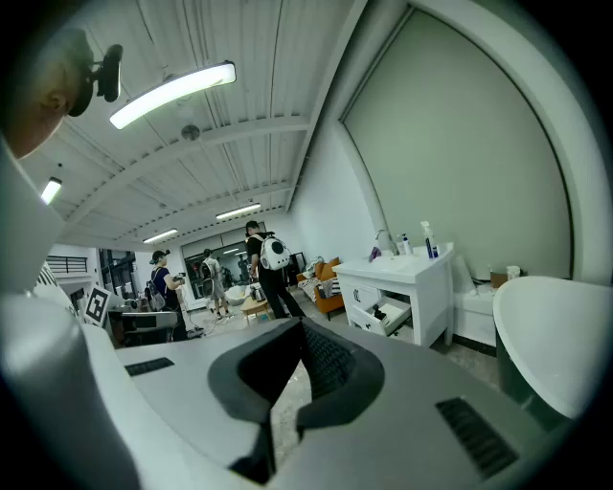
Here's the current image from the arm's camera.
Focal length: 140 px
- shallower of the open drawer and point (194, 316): The open drawer
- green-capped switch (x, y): Not found
